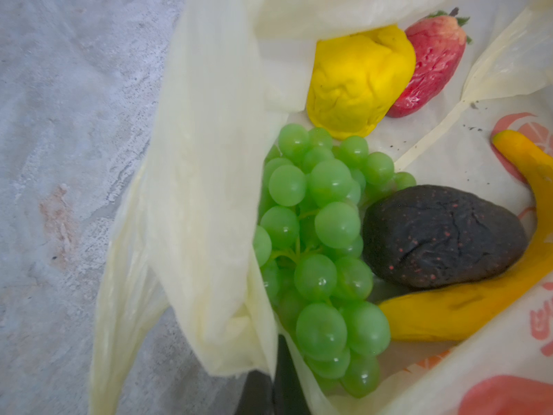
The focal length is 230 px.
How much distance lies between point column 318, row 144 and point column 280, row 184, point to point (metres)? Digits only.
0.043

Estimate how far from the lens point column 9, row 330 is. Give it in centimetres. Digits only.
13.3

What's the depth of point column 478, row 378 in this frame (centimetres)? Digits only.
9.4

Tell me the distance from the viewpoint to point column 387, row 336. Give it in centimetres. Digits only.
9.4

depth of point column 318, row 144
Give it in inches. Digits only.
5.4

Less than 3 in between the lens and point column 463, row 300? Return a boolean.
false

